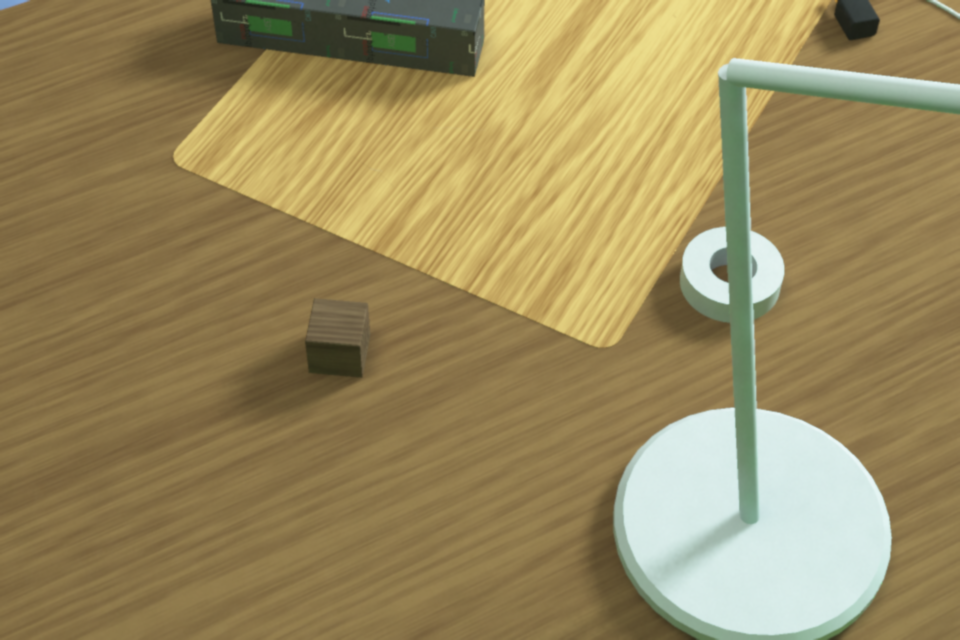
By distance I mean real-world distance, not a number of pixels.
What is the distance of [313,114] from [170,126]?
103mm

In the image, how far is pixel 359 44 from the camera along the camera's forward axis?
122.5 centimetres

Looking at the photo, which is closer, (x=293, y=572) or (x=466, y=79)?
(x=293, y=572)

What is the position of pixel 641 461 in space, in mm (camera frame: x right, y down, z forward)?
(98, 86, 1006)

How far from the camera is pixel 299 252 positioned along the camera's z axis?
112.8 cm

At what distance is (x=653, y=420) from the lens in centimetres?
104.6

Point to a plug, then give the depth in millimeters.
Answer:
[856, 18], 1247 millimeters

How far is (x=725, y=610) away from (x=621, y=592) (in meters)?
0.063

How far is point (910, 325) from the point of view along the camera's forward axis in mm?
1094

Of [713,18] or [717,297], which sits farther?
[713,18]

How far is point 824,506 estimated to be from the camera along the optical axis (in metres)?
0.988

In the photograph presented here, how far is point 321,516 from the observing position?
3.285 ft

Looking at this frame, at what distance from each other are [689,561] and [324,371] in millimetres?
264

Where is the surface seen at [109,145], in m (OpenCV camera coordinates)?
(-0.264, -0.125, 1.187)

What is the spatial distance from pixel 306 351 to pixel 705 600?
0.293 m

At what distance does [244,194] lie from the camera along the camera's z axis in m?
1.158

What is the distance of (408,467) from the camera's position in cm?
102.3

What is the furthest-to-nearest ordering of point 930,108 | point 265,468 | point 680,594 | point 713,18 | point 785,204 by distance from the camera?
point 713,18 → point 785,204 → point 265,468 → point 680,594 → point 930,108
